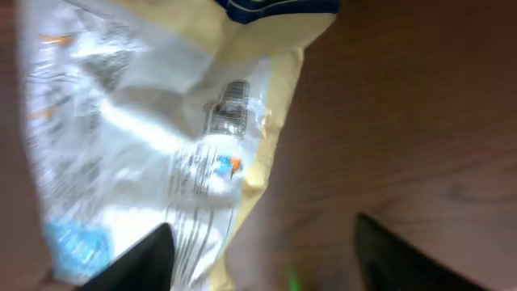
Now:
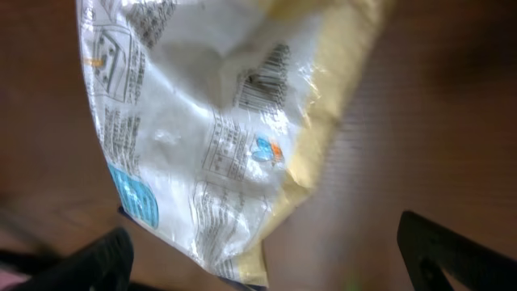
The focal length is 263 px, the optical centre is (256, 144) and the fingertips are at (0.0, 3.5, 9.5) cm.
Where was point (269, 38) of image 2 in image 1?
[223, 76]
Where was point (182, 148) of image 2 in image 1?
[146, 181]
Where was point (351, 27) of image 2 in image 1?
[291, 66]
